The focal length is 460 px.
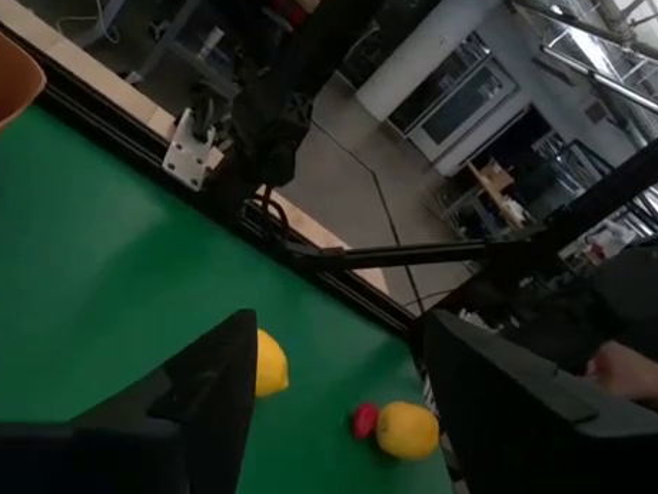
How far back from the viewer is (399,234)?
3.96 m

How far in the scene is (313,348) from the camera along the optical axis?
20.76 inches

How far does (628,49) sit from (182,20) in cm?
418.2

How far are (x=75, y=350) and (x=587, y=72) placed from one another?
575.7 cm

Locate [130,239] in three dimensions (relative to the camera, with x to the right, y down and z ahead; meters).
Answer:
(-0.187, -0.007, 0.426)

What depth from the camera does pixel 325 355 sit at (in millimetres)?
533

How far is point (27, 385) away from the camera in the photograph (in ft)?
0.90

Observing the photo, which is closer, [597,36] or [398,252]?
[398,252]

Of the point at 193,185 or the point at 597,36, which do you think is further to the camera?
the point at 597,36

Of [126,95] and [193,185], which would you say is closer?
[193,185]

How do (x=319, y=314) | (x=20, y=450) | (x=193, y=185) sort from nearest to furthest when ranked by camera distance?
(x=20, y=450), (x=193, y=185), (x=319, y=314)

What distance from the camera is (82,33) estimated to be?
7.891ft

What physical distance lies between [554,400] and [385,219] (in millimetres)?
4082

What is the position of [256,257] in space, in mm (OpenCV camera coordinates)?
(-90, 12, 567)

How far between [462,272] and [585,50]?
2747 mm

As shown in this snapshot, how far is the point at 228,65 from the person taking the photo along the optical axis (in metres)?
2.53

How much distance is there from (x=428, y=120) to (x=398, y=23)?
112.5cm

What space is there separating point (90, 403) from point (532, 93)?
18.700ft

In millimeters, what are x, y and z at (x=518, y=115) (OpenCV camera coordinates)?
(2067, -1439, 5184)

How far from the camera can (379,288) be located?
2.537 ft

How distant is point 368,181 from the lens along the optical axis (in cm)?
455.7

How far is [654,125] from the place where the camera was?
4771 mm

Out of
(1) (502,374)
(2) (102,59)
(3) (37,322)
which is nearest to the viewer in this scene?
(1) (502,374)
